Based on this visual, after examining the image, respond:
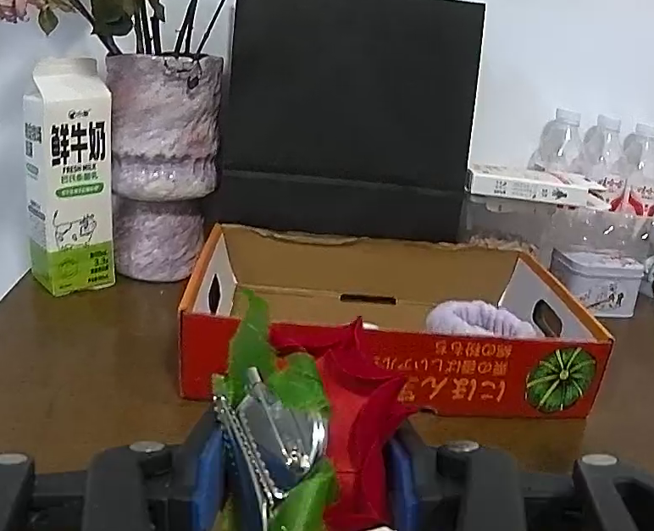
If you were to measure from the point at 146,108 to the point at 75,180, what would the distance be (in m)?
0.099

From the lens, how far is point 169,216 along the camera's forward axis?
645 mm

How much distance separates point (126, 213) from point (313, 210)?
7.76 inches

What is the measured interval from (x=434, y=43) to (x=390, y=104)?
7.7 cm

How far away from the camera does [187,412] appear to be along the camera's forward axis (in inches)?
17.28

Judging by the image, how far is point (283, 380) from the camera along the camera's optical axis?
0.128 m

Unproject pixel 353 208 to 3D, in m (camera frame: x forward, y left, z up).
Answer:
(0.654, -0.028, 0.059)

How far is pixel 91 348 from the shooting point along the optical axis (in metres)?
0.510

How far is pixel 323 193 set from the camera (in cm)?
64.7

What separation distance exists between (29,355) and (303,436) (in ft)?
1.443

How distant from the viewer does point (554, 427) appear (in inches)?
18.21

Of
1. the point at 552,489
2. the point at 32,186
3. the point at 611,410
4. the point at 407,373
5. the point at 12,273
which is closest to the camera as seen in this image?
the point at 552,489

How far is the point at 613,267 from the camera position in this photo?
68.0 centimetres

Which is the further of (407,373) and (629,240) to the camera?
(629,240)

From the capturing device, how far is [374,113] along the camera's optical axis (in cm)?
62.7

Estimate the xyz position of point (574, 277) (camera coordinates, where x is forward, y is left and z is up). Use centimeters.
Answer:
(68.1, -28.1, -1.3)

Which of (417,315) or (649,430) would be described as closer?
(649,430)

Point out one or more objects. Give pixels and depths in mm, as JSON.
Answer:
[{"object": "brown table", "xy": [73, 367], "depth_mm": 472}]
